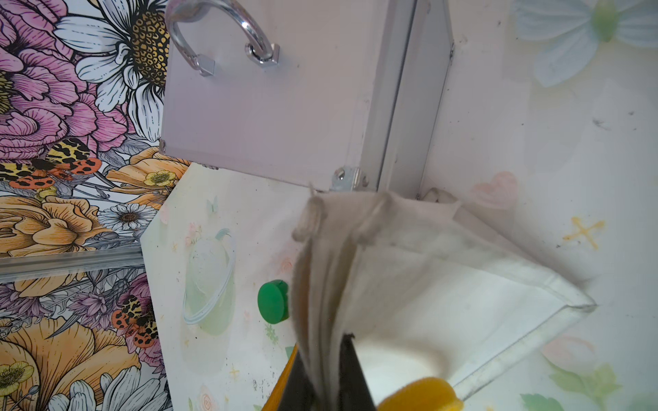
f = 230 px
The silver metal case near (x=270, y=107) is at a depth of 0.174 m.
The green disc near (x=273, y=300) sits 0.246 m from the camera.
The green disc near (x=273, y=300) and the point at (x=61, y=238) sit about 0.665 m from each other.
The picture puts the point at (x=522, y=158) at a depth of 0.210 m.
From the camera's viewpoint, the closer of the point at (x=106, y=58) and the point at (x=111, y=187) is the point at (x=106, y=58).
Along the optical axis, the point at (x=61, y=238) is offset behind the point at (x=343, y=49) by 0.419 m.
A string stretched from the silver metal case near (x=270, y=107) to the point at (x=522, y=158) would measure 0.226 m.
